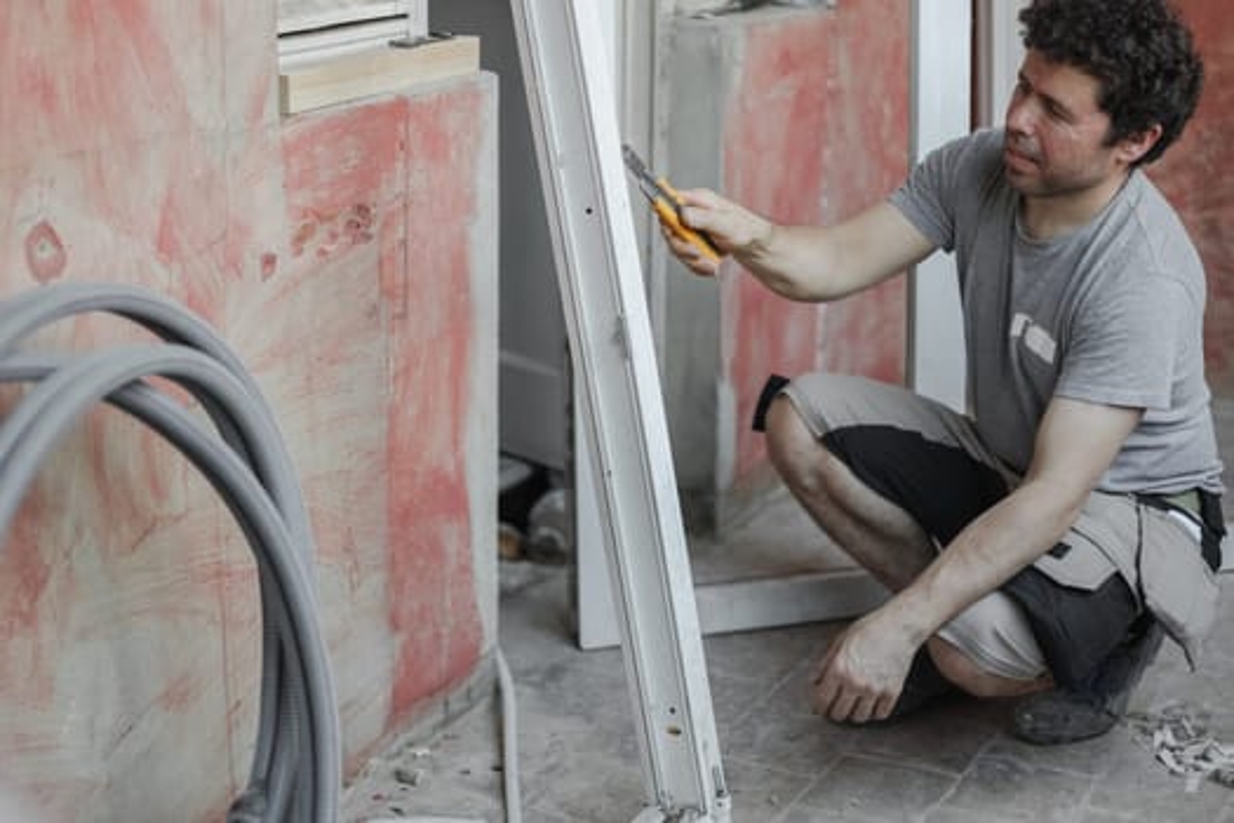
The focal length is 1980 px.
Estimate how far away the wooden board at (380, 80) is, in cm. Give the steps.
Edge pixels: (280, 93), (480, 47)
Physical size ≈ 27.1 cm
Size in the image = √((480 - 280)² + (93 - 47)²) = 205 px
Distance from the camera = focal length · physical size / size in the image = 1980 · 27.1 / 205 = 261.7 cm
